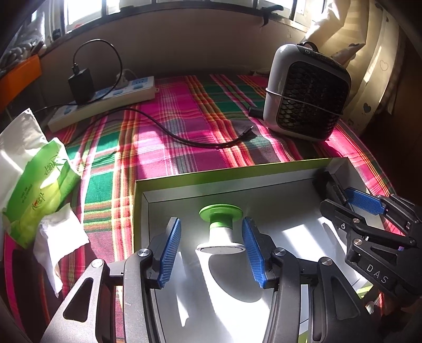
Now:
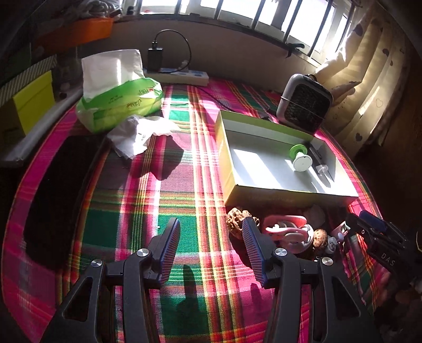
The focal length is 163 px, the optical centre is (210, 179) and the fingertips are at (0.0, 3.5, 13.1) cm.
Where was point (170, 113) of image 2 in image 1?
[88, 186]
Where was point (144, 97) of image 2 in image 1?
[44, 186]
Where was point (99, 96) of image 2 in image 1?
[10, 201]
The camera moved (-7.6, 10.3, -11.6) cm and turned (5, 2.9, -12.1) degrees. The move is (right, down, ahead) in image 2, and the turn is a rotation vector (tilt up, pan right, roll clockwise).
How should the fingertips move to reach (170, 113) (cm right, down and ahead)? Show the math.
Match in image 1: (88, 186)
Lens distortion: too large to triangulate
Estimated depth ≈ 25.6 cm
Right of the camera ≈ -6.9 cm
Down from the camera ≈ -11.2 cm
Offset = (right, down, depth) − fingertips = (-6.9, -11.2, 25.6) − (0.0, 3.5, 13.1) = (-6.9, -14.7, 12.5) cm
Would closing now pinch that exact spot? no
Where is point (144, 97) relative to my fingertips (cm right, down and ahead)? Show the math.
Match in image 1: (44, 186)
Lens distortion: too large to triangulate
Estimated depth ≈ 21.0 cm
Right of the camera ≈ -10.1 cm
Down from the camera ≈ -12.5 cm
Offset = (right, down, depth) − fingertips = (-10.1, -12.5, 21.0) − (0.0, 3.5, 13.1) = (-10.1, -16.0, 7.9) cm
Would closing now pinch that exact spot? no
